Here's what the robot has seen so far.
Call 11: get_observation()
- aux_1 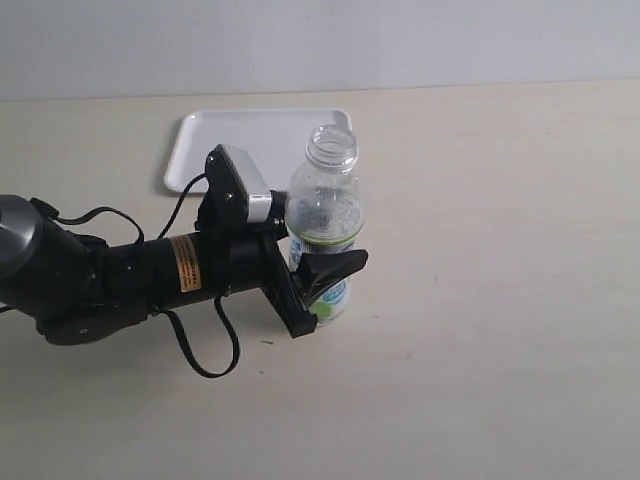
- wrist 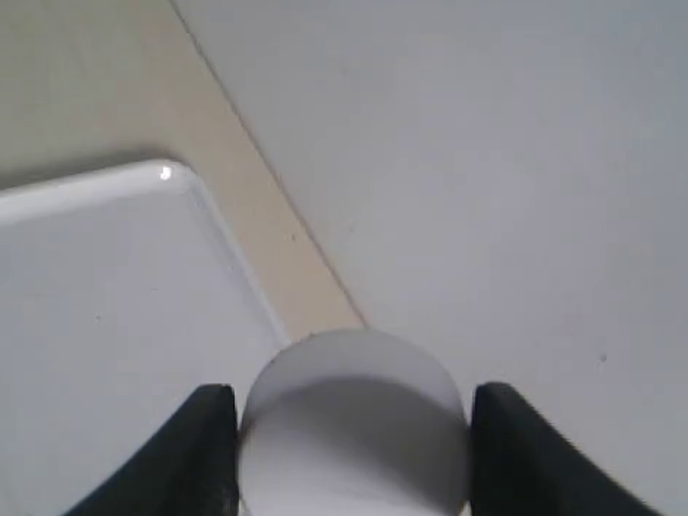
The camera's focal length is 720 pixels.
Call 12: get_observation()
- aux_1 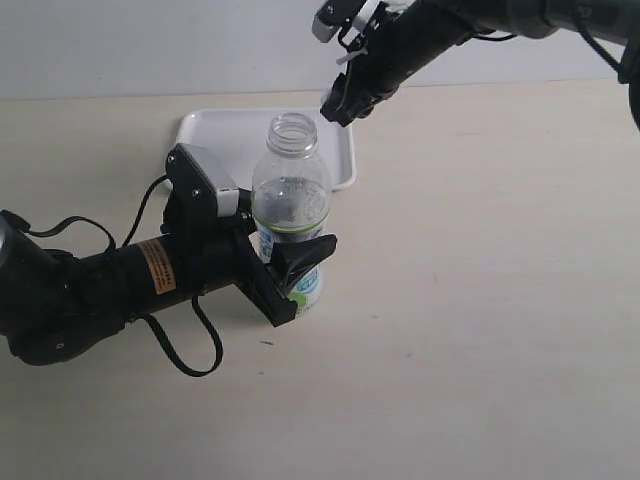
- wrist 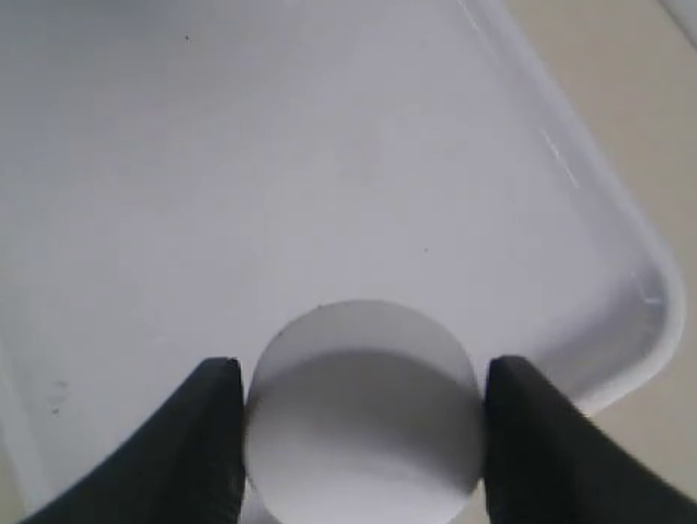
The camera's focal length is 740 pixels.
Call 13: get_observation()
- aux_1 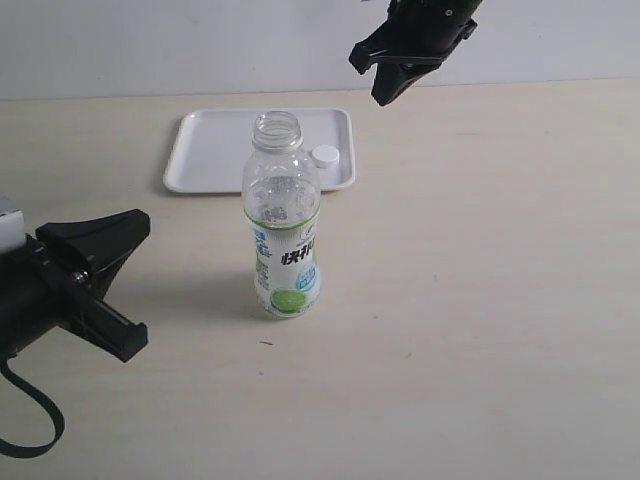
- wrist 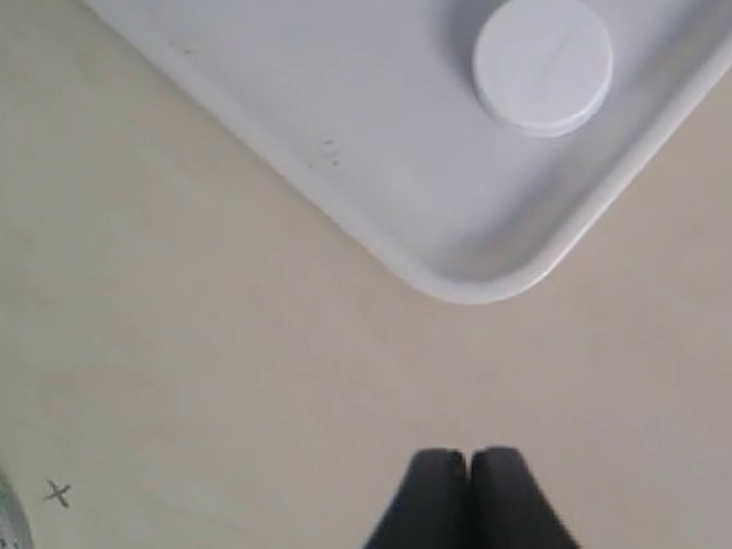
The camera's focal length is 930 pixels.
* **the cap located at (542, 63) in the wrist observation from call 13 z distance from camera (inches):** 10
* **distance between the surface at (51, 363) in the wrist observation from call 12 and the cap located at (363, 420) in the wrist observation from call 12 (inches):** 6
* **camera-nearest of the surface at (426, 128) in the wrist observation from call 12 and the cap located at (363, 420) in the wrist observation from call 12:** cap located at (363, 420) in the wrist observation from call 12
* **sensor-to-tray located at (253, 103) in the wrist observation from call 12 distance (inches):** 10
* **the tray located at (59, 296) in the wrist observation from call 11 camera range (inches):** 17
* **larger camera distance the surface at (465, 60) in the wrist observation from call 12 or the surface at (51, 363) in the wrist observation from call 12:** surface at (465, 60) in the wrist observation from call 12
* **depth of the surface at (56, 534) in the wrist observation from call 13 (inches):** 12
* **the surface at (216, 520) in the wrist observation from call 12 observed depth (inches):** 4
